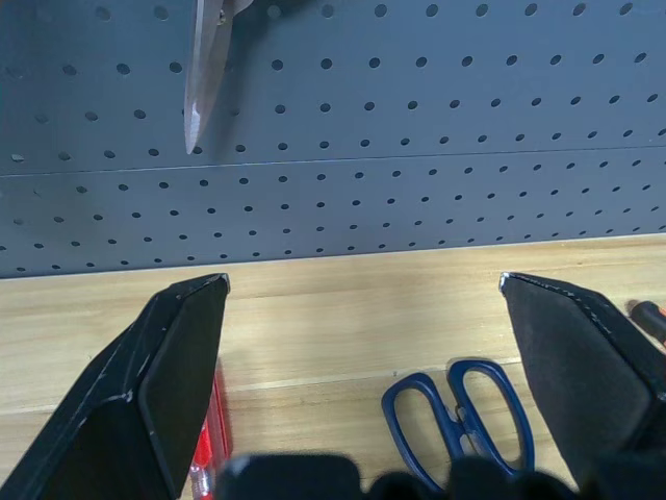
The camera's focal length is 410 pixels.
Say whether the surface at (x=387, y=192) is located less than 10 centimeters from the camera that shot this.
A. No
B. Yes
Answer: A
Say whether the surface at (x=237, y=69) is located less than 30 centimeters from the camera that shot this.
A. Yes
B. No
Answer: A
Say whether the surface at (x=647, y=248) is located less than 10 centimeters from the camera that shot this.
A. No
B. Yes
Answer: A
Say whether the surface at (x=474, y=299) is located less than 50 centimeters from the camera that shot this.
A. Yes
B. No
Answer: A
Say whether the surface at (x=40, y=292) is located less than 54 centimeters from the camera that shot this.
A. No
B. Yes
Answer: B
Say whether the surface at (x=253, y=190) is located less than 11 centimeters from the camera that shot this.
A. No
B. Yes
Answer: A
